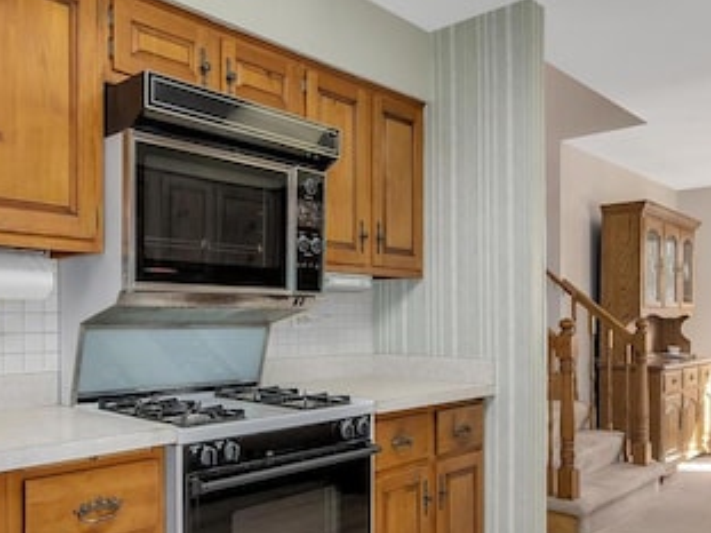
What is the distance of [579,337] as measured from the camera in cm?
592

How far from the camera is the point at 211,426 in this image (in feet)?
6.30

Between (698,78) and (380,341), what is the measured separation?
7.59 ft

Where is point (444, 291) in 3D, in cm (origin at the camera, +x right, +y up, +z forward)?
(39, -11, 330)

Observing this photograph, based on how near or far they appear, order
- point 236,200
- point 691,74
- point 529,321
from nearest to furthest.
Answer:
1. point 236,200
2. point 529,321
3. point 691,74

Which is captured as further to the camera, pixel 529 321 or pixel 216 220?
pixel 529 321

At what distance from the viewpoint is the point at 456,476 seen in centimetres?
298

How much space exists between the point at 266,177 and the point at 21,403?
3.43 feet

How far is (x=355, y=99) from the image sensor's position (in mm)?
3023

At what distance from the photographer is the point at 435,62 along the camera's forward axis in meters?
3.37

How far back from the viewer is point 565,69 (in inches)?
157

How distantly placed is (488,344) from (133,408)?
1564mm

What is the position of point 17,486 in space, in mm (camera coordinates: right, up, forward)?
(-765, -496, 1596)

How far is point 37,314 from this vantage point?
2.22m

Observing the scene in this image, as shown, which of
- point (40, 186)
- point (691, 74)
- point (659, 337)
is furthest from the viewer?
point (659, 337)

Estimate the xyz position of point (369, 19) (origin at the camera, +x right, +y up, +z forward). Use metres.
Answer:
(0.05, 1.00, 3.05)

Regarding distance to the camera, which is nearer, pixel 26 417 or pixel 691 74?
pixel 26 417

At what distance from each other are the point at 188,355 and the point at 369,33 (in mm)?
1492

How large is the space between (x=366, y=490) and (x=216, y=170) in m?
1.16

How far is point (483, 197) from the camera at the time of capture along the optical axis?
319 cm

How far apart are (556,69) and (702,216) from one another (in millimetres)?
4472

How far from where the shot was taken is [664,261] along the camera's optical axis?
6.33 m

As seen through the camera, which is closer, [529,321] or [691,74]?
[529,321]
